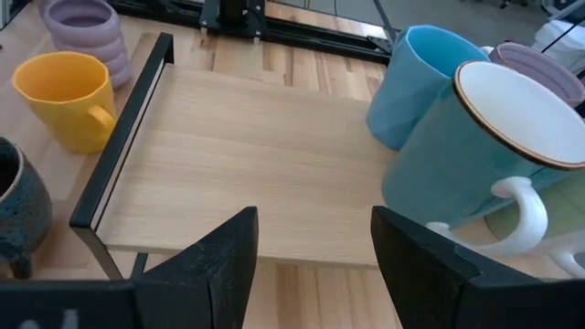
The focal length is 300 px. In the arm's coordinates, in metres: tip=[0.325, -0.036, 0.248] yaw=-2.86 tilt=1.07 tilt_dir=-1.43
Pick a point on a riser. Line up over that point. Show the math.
Riser: at (257, 155)
Where the gripper would land: (264, 302)
Error right in the image ~ -0.013 m
Error up in the image ~ 0.123 m
Image right, in the arm's axes = (cos(yaw), sin(yaw)) = (cos(-2.86), sin(-2.86)) = (-0.961, -0.278)
Image up, in the arm's axes = (-sin(yaw), cos(yaw)) = (0.278, -0.961)
Move = error right * image right + error up * image up = -0.013 * (-0.961, -0.278) + 0.123 * (0.278, -0.961) = (0.047, -0.115) m
Target = tip + move = (0.325, -0.036) + (0.047, -0.115) = (0.372, -0.151) m
Length of the move = sqrt(0.047**2 + (-0.115)**2) = 0.124 m
Lined up to begin with (within 0.02 m)? 0.124 >= 0.02, so no
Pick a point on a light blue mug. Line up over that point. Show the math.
Light blue mug: at (416, 83)
Where the gripper would land: (264, 302)
Error right in the image ~ 0.104 m
Error up in the image ~ 0.155 m
Image right, in the arm's axes = (cos(yaw), sin(yaw)) = (cos(-2.86), sin(-2.86)) = (-0.961, -0.278)
Image up, in the arm's axes = (-sin(yaw), cos(yaw)) = (0.278, -0.961)
Move = error right * image right + error up * image up = 0.104 * (-0.961, -0.278) + 0.155 * (0.278, -0.961) = (-0.057, -0.178) m
Target = tip + move = (0.325, -0.036) + (-0.057, -0.178) = (0.268, -0.214) m
Length of the move = sqrt((-0.057)**2 + (-0.178)**2) = 0.187 m
Lined up to begin with (within 0.02 m)? 0.187 >= 0.02, so no
